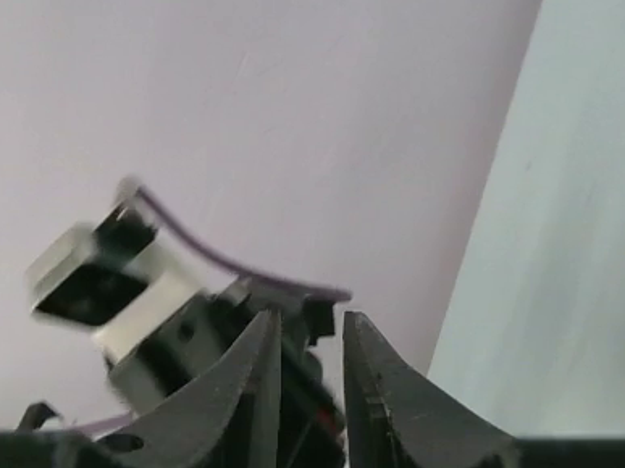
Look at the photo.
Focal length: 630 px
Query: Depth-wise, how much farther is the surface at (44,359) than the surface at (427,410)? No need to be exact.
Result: 75 cm behind.
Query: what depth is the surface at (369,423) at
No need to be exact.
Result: The camera is 9 cm from the surface at (369,423).
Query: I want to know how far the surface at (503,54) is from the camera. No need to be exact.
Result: 81 cm from the camera.
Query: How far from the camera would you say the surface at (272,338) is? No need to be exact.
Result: About 13 cm.
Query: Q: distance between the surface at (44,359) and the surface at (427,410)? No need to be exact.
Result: My estimate is 85 cm.
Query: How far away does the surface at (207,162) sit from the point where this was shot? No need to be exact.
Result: About 81 cm.
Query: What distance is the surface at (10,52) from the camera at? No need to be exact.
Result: The camera is 76 cm from the surface at (10,52).
